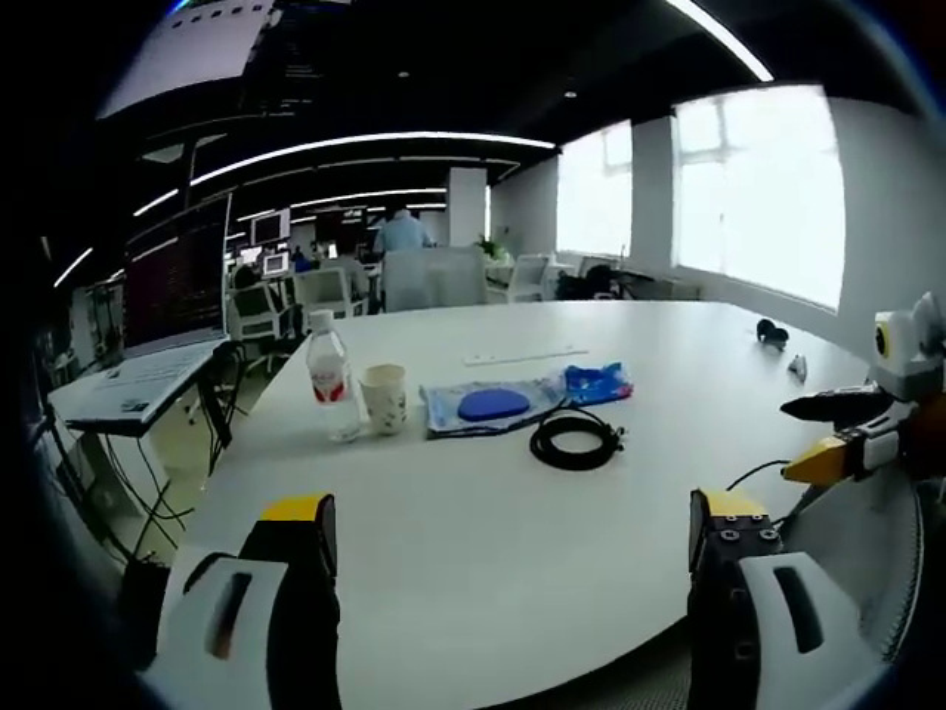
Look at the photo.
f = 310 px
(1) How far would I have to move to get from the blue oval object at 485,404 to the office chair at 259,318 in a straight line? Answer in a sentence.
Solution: The direct distance between the blue oval object at 485,404 and the office chair at 259,318 works out to 271.3 cm.
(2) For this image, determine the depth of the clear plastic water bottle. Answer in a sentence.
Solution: From the lens, the clear plastic water bottle is about 35.0 cm away.
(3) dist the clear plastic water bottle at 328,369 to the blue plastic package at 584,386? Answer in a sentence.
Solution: From the clear plastic water bottle at 328,369 to the blue plastic package at 584,386 it is 40.1 cm.
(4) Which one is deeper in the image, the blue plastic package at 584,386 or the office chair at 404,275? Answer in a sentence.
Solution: Seen from the camera, of the office chair at 404,275 and the blue plastic package at 584,386 the further one is the office chair.
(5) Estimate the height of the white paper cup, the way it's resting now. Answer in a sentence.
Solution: The white paper cup stands 8.1 cm high.
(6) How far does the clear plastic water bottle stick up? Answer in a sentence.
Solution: The clear plastic water bottle stands 16.5 cm high.
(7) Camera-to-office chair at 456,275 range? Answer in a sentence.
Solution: Relative to the camera, the office chair at 456,275 sits at a depth of 131.4 cm.
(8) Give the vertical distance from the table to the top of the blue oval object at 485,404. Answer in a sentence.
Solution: The top of the blue oval object at 485,404 is 1.6 cm above the table.
